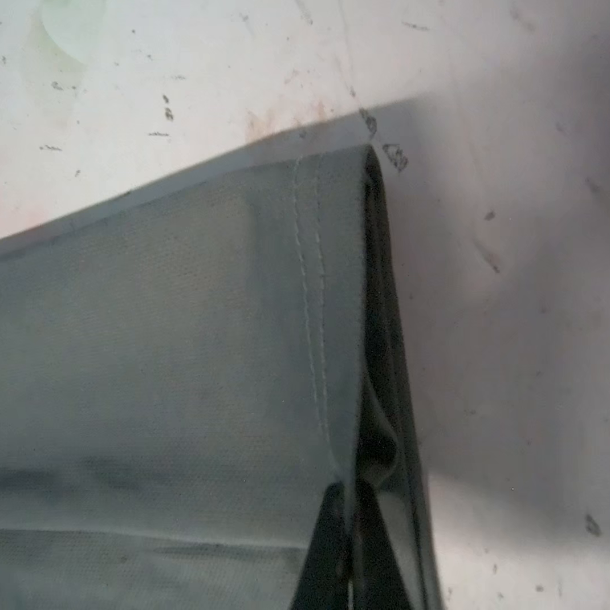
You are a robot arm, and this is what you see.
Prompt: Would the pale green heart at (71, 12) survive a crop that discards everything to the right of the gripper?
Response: yes

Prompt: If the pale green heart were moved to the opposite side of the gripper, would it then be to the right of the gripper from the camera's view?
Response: yes

